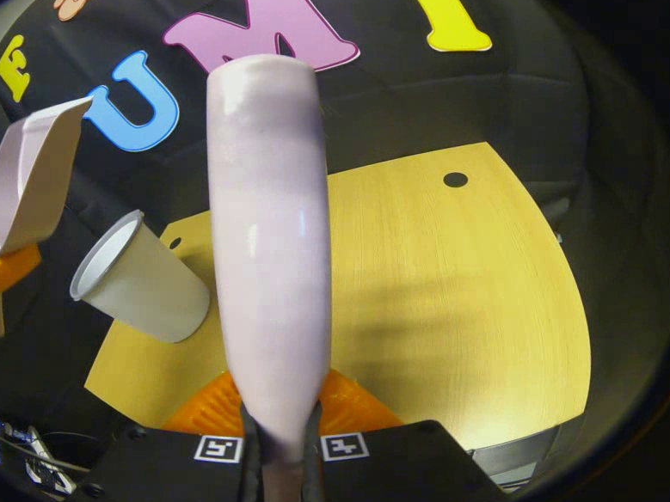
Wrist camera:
point-to-point distance the white garbage bin at [141, 281]–the spot at [381, 183] = 56.4 cm.
depth to the desk at [451, 296] = 38.0 cm.
sensor-to-white garbage bin at [141, 281] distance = 38.5 cm.
the small broom at [271, 277] z-depth = 8.5 cm.
distance camera to the spot at [217, 84] = 7.7 cm.
